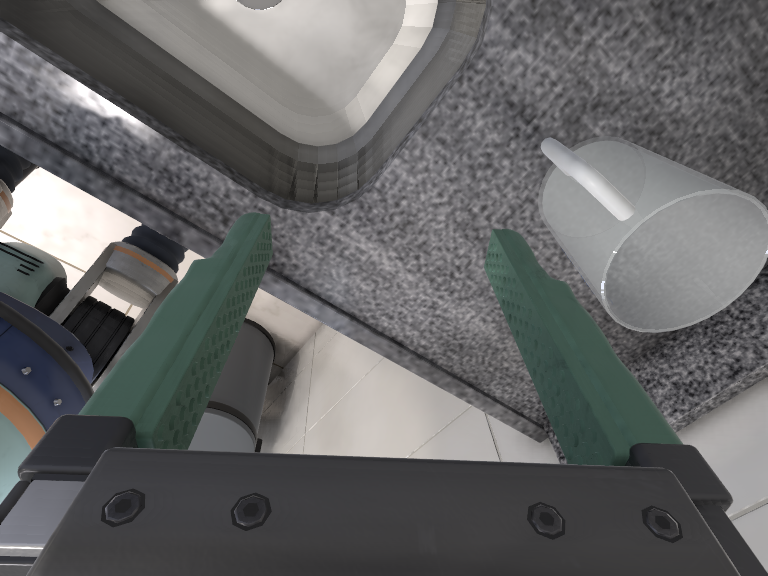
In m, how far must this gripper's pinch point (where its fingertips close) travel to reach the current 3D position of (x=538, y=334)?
0.073

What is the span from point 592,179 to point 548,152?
0.053 metres

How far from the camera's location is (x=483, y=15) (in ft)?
1.147

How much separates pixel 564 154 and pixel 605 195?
41 millimetres

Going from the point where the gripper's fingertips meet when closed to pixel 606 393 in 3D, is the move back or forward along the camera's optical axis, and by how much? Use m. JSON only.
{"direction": "back", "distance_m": 0.076}

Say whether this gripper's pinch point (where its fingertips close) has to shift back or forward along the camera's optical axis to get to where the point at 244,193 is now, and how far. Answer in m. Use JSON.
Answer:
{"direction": "forward", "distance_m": 0.229}

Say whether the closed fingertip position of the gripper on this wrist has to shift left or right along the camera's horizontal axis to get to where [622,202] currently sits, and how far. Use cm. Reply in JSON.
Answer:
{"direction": "right", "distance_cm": 15.2}

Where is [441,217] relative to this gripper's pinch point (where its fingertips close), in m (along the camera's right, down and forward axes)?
(0.056, -0.049, 0.253)

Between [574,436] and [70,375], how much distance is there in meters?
0.478

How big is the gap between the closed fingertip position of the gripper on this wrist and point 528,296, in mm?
62

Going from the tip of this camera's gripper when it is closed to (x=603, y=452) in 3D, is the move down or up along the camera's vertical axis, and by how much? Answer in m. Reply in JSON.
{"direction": "down", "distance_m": 0.048}

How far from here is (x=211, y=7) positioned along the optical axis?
17.92 inches

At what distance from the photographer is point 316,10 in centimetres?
46.2

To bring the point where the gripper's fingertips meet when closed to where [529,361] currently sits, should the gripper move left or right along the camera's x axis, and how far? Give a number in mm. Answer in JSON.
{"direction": "right", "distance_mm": 40}

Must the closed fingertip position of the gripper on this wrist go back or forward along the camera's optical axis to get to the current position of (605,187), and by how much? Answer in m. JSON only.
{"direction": "forward", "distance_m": 0.109}

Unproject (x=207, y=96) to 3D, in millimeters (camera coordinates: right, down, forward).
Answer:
(-191, -207, 480)

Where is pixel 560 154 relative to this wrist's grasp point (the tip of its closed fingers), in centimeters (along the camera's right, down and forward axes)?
(12.1, -7.3, 13.5)

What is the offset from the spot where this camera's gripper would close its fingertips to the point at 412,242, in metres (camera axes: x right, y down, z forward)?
(0.029, -0.027, 0.266)

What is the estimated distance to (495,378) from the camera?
545mm

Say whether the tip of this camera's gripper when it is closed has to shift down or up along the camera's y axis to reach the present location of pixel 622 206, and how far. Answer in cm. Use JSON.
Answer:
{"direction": "up", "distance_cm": 3.4}
